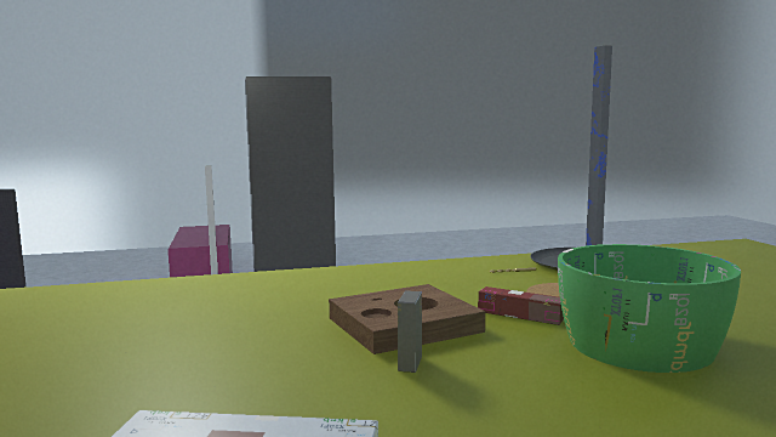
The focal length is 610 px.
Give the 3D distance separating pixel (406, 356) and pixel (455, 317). ~8.9 cm
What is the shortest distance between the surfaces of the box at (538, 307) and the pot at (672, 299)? ~1.1 cm
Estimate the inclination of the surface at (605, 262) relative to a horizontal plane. ~86 deg
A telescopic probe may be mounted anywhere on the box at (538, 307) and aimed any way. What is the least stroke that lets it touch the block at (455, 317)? ~2.9 cm
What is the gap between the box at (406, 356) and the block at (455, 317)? ~1.6 cm
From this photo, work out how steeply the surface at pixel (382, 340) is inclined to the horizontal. ~90 deg
